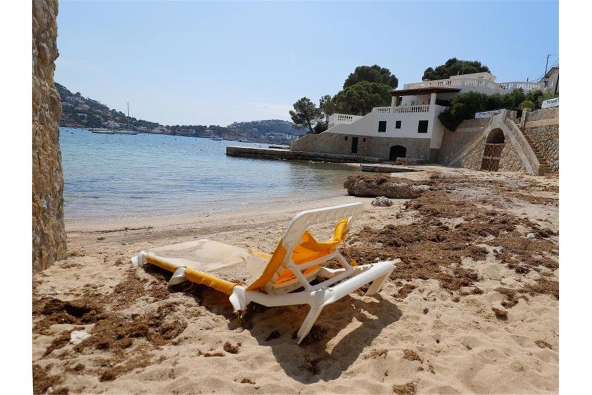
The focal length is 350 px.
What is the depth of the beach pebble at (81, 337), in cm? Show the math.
Endpoints: (70, 337), (90, 335)
True span: about 15.0 cm
Span in the image = sqrt((90 - 70)^2 + (337 - 335)^2) = 20 px
Distance from the camera = focal length * true span / span in the image = 350 * 15.0 / 20 = 262.5 cm
